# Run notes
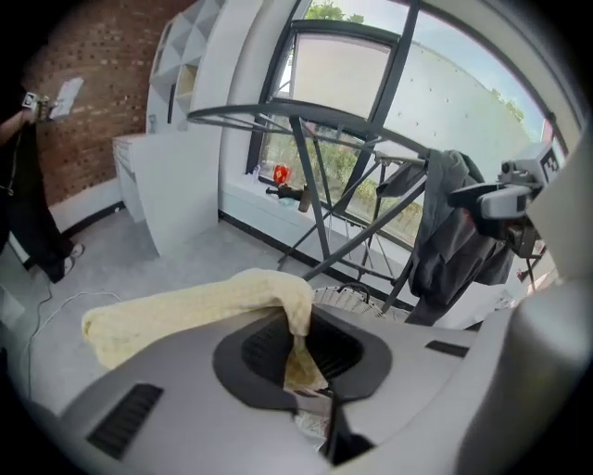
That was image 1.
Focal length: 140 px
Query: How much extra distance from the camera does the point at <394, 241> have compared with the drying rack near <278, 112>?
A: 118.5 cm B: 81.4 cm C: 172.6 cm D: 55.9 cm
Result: B: 81.4 cm
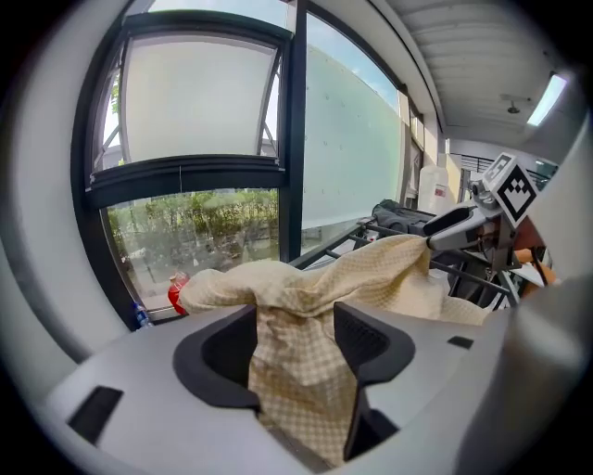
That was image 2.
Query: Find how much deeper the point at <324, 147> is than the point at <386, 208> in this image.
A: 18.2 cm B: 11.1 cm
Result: B: 11.1 cm
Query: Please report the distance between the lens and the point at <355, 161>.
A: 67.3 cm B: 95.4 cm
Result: B: 95.4 cm
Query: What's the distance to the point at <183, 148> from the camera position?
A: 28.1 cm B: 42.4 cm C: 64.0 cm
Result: B: 42.4 cm
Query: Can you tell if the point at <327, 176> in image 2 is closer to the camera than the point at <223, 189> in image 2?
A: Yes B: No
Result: B: No
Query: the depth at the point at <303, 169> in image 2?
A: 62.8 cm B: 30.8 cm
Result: A: 62.8 cm
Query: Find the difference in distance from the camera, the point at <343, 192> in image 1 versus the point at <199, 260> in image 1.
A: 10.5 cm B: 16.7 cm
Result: B: 16.7 cm
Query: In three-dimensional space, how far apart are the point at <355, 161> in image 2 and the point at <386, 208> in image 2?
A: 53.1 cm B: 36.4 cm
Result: A: 53.1 cm
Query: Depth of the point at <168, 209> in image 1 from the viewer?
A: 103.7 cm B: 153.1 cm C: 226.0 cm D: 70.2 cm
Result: D: 70.2 cm
